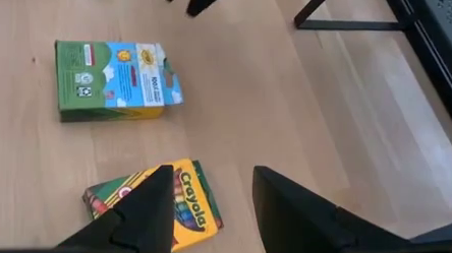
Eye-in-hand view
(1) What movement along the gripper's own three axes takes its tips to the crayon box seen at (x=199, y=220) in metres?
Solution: left by 0.000 m; down by 0.126 m; forward by 0.146 m
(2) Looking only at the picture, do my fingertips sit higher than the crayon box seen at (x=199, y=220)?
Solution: yes
